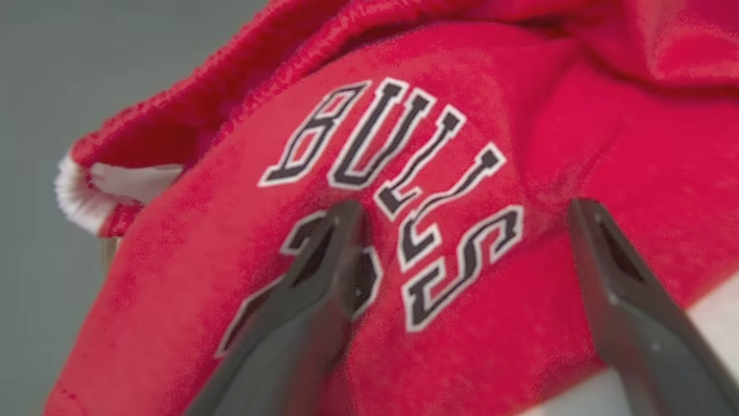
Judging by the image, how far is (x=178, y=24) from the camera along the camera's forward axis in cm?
91.1

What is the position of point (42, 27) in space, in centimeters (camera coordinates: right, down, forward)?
(-58.6, -32.9, 102.6)

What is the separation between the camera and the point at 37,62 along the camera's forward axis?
99.0 centimetres

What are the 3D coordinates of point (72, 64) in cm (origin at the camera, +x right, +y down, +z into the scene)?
(-48.7, -24.1, 94.1)

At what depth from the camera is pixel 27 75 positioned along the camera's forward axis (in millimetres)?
983

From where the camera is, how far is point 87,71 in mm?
919

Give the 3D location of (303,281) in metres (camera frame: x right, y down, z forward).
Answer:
(-0.010, 0.011, 0.084)

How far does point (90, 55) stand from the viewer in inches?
36.73

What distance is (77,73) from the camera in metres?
0.926

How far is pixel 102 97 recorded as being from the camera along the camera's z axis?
0.872m

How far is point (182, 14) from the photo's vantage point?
92.1cm

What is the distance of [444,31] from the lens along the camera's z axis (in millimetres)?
105
